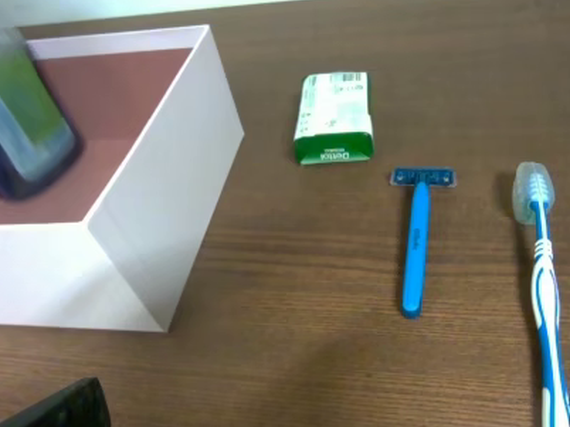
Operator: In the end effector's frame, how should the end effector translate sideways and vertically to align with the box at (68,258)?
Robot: Go 12.2 cm left and 2.8 cm down.
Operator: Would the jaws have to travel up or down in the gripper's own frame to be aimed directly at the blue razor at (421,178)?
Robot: Move the gripper down.
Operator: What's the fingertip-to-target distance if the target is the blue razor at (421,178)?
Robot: Around 23.7 cm, I'd say.
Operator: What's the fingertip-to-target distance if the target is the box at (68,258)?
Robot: Around 17.1 cm, I'd say.
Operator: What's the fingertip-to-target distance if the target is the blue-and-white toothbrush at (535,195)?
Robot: Around 21.9 cm, I'd say.
